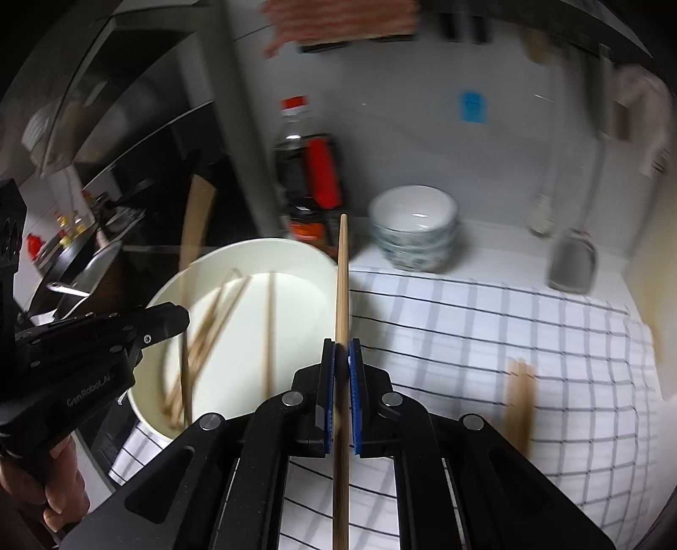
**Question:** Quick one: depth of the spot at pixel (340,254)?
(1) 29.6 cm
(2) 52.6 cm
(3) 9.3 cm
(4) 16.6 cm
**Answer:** (4)

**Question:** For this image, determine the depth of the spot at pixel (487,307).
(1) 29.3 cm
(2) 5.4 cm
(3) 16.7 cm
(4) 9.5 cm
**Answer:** (1)

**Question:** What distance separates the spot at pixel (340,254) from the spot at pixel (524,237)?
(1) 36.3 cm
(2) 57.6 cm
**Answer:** (1)

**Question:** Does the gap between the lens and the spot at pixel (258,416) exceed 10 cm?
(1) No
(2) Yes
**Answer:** (1)

